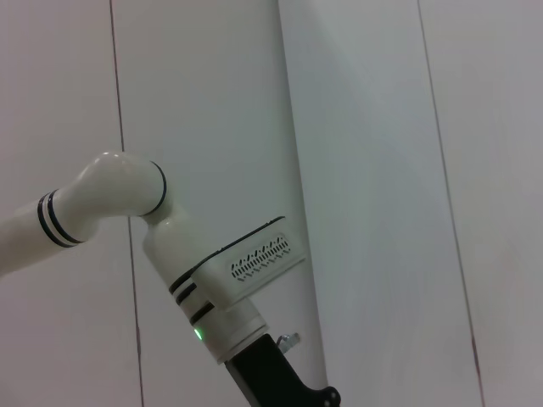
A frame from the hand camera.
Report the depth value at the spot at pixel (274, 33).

From the lens, the spot at pixel (274, 33) is about 110.1 cm away.

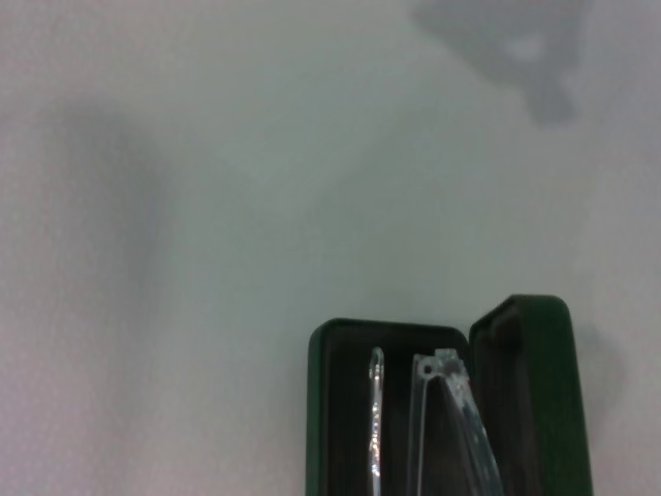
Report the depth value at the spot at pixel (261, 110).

From the lens, the spot at pixel (261, 110) is about 28.3 cm away.

